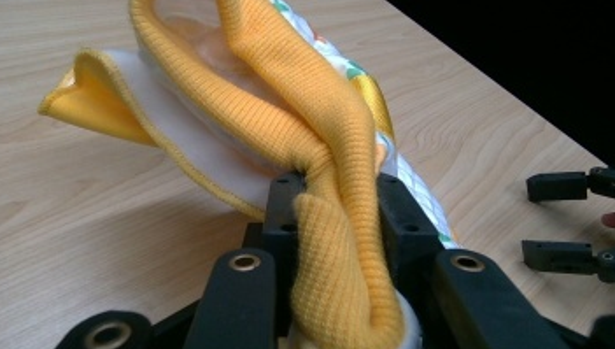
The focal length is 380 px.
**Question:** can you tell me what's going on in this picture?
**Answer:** a black gripper is holding a bunched-up piece of yellow ribbed and white patterned fabric above a light wood-grain surface.

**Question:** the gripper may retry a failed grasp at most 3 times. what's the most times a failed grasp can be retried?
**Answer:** a failed grasp can be retried at most 3 times.

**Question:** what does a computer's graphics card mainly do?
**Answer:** it mainly handles the work of drawing images and video for the screen.

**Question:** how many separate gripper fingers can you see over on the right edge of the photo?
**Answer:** two

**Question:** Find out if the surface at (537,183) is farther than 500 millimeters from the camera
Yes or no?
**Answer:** no

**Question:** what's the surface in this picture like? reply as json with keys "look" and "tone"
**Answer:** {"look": "wood grain", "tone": "light"}

